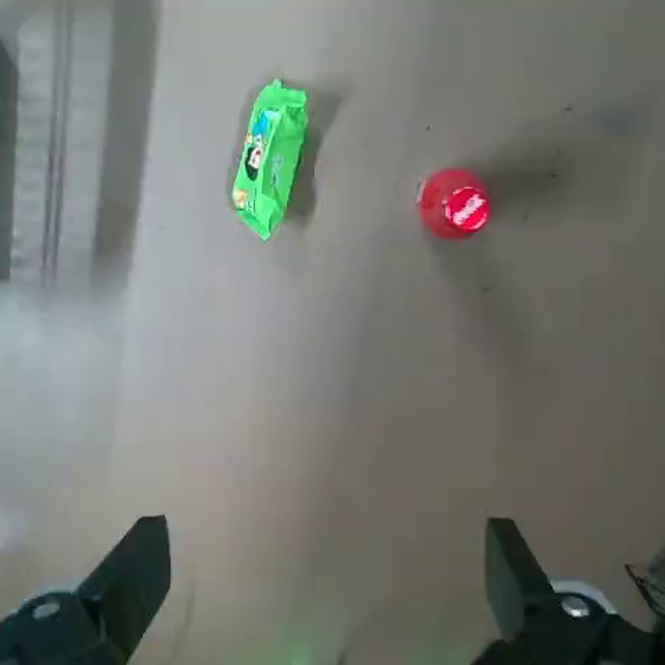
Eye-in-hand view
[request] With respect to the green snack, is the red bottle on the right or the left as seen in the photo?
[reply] right
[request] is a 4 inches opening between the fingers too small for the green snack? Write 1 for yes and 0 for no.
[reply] 0
